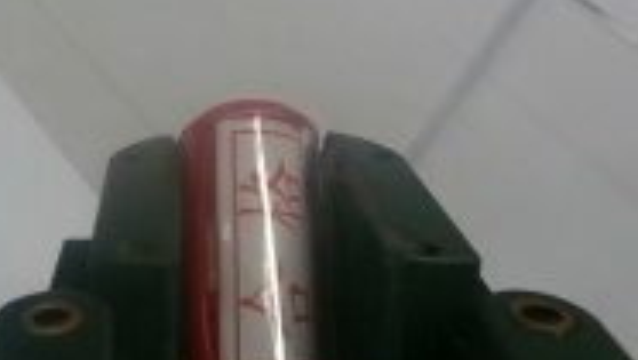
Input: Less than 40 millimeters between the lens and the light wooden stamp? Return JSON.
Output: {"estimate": null}
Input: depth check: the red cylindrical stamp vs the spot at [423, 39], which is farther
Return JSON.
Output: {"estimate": "spot at [423, 39]"}
